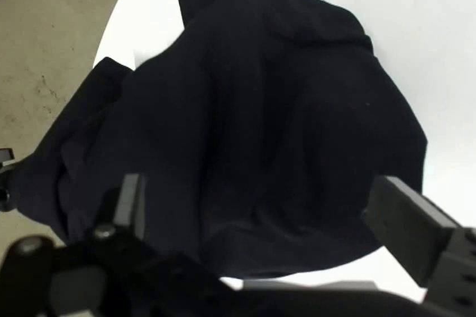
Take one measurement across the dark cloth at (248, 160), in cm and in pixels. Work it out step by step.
Real size ≈ 17.2 cm
Endpoints: (130, 69), (368, 252)
Size in pixels = √((368 − 130)² + (252 − 69)²) = 300 px
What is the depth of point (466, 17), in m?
0.402
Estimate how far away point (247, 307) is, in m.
0.082
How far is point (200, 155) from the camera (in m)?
0.217
